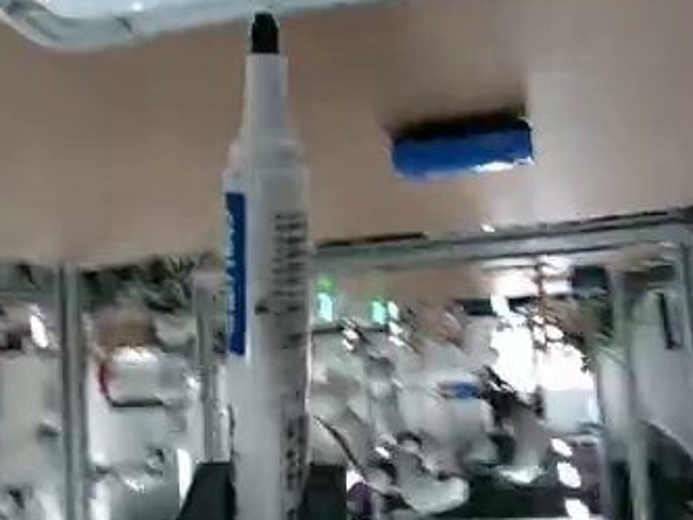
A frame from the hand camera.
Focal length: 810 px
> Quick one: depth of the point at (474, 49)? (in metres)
About 0.450 m.
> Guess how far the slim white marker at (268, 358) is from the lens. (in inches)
About 5.5 in.
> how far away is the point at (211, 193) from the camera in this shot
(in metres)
About 0.820 m.
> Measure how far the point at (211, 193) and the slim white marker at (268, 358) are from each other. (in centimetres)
About 69.7 cm.
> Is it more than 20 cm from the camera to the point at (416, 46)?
Yep.
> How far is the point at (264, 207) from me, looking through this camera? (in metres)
About 0.138 m.
